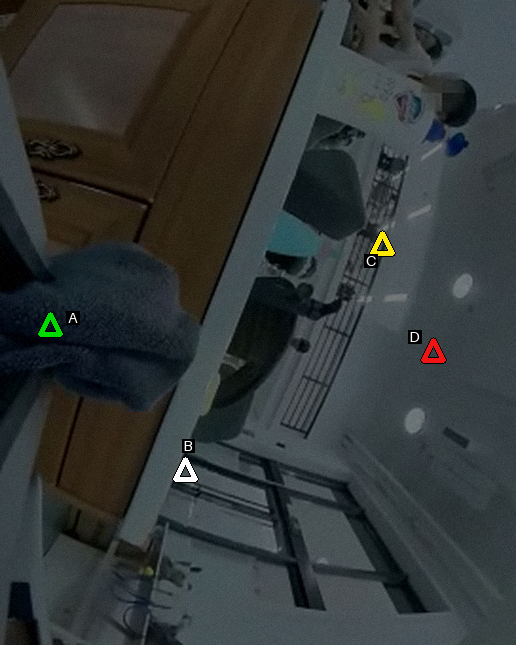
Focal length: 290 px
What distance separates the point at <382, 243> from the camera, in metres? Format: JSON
{"estimate_m": 5.97}

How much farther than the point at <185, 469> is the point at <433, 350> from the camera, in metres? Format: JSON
{"estimate_m": 1.45}

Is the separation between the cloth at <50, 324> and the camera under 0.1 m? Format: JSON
{"estimate": true}

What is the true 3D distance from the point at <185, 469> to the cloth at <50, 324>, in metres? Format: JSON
{"estimate_m": 4.67}

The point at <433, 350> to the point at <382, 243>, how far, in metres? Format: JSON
{"estimate_m": 2.37}

